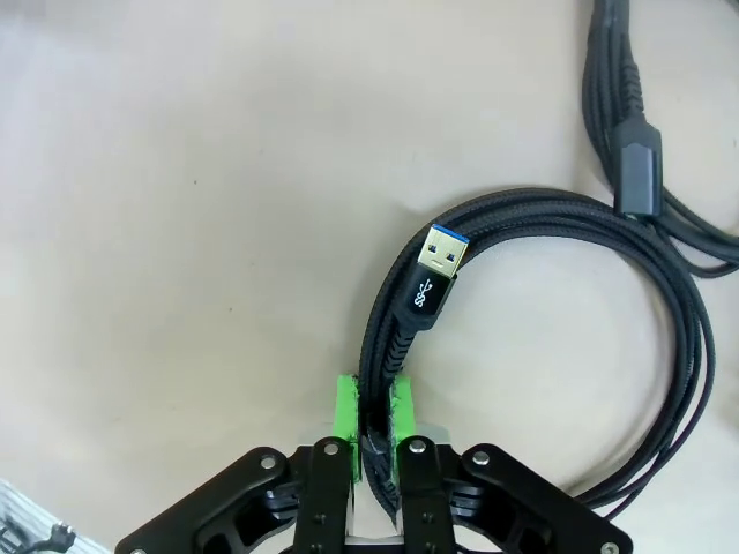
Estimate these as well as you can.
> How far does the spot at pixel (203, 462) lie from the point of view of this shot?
About 17.6 cm from the camera.
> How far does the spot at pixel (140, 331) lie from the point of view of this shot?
About 15.7 cm from the camera.
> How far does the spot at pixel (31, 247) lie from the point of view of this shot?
About 14.6 cm from the camera.
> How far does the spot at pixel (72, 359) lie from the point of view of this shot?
About 16.1 cm from the camera.
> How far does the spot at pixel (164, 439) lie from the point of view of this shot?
About 17.3 cm from the camera.
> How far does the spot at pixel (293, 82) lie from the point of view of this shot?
About 13.2 cm from the camera.
